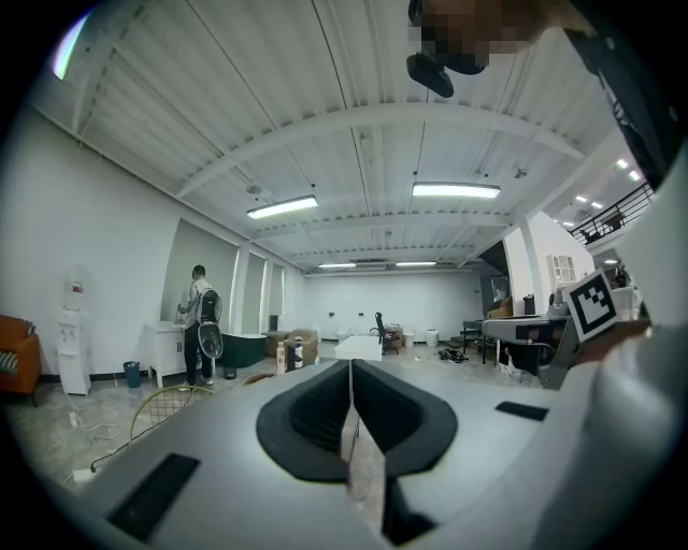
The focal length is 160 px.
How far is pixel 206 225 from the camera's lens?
245.1 centimetres

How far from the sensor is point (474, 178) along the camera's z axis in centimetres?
169.1

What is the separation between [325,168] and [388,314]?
180.63 inches

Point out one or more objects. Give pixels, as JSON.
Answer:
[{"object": "person", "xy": [194, 323]}]

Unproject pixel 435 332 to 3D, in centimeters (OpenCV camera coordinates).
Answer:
(279.7, 176.0, 458.4)

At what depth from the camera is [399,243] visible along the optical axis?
4.004m

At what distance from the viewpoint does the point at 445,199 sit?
222.3 cm

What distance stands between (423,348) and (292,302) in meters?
4.349

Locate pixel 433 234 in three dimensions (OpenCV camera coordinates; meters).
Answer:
(2.011, -0.974, 3.437)

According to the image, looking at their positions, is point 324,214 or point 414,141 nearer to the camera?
point 414,141

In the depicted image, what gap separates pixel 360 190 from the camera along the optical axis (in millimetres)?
2210

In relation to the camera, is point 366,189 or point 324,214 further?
point 324,214

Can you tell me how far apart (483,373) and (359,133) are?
3891mm

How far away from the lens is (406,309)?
510.6cm

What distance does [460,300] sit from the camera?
4807 millimetres

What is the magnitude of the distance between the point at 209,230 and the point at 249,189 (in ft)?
5.704

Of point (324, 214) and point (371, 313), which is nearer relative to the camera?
point (324, 214)

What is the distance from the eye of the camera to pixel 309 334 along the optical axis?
11.880ft
